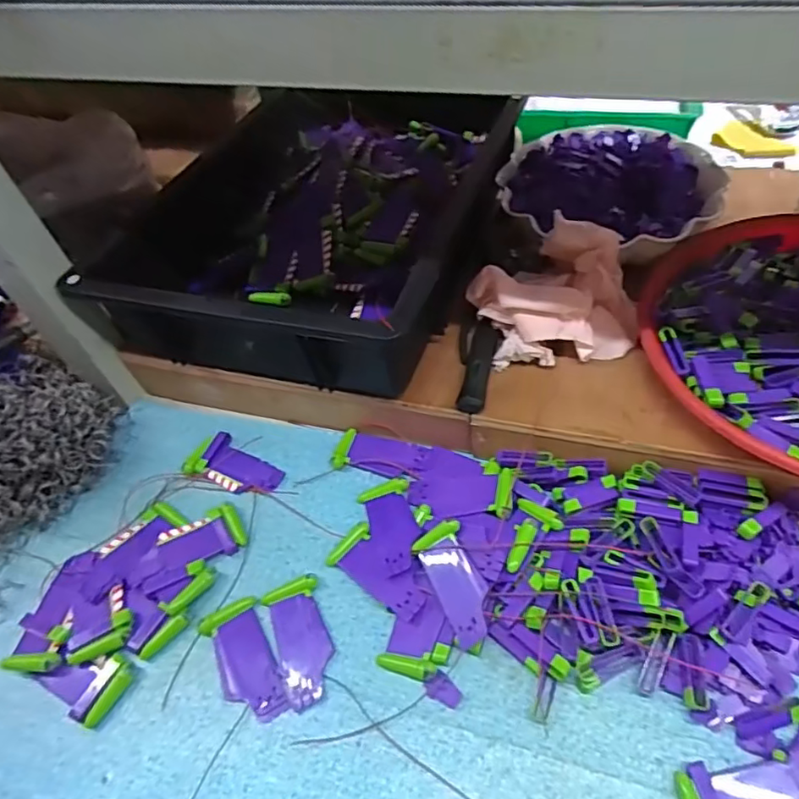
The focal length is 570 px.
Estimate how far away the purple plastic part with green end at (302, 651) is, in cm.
41.9
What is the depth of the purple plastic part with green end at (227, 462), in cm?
51.5
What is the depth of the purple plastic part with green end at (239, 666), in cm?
41.4
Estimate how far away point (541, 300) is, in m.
0.47
